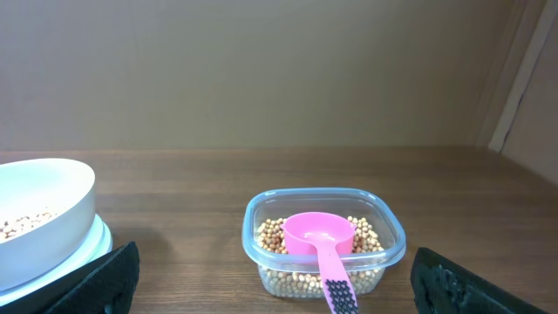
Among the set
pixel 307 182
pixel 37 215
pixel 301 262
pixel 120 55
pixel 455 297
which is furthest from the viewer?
pixel 120 55

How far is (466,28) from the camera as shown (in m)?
0.550

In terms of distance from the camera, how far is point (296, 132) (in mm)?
624

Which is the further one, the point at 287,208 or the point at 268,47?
the point at 268,47

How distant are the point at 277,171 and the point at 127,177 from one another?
0.273 meters

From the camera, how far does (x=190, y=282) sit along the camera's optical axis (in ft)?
1.011

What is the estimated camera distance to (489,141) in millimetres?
660

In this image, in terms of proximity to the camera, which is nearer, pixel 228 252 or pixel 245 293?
pixel 245 293

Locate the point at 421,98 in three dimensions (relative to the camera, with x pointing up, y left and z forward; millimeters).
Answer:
(124, -314, 608)

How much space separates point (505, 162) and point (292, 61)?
490 mm

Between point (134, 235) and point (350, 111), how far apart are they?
1.532 feet

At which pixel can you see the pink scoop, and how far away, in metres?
(322, 235), 0.319 metres

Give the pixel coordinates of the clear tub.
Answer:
(388, 249)

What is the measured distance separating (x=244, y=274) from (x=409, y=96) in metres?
0.504

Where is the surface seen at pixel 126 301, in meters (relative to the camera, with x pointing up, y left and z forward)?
(-0.045, 0.046, 0.087)

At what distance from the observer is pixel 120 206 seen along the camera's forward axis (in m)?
0.430

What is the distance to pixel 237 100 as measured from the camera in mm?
586

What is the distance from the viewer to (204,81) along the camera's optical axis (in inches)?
22.26

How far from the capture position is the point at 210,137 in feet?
2.031
